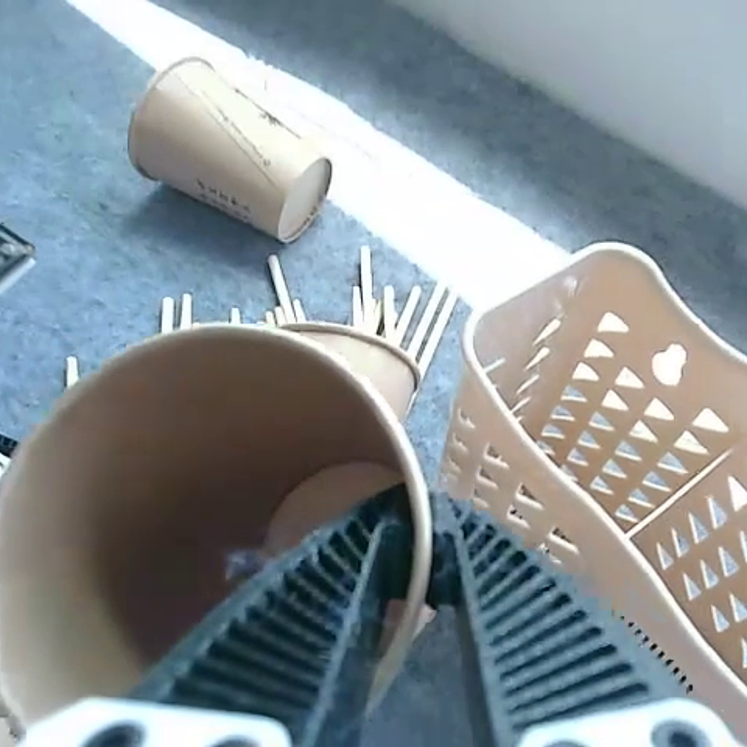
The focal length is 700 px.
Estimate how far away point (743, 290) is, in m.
0.457
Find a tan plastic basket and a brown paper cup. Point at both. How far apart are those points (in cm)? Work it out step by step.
Tan plastic basket: at (641, 452), depth ≈ 27.3 cm
Brown paper cup: at (203, 139), depth ≈ 36.5 cm
Gap in the image plane ≈ 25.5 cm
Depth gap = 36.5 - 27.3 = 9.2 cm
Straight-line distance = sqrt(gap in the image plane^2 + depth gap^2) = sqrt(25.5^2 + 9.2^2) = 27.1 cm
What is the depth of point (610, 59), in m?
0.494
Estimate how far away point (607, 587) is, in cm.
19.2
